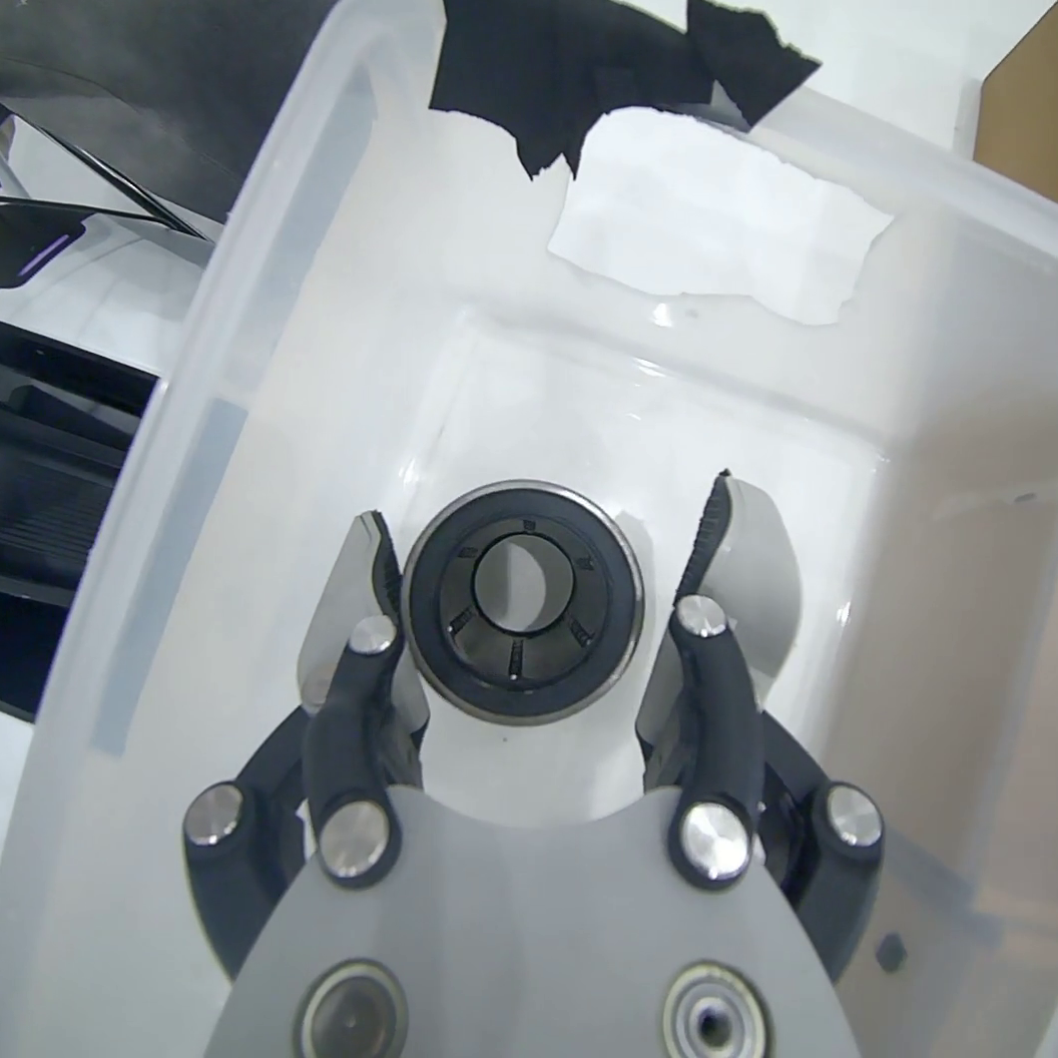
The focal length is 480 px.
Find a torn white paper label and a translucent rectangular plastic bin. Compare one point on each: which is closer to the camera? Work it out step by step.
Torn white paper label: at (670, 207), depth ~ 10.9 cm
Translucent rectangular plastic bin: at (987, 461), depth ~ 13.8 cm
Comparison: 10.9 < 13.8
Closer to the camera: torn white paper label
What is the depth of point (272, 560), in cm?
16.1
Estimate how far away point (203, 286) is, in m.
0.073
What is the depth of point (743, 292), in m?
0.129
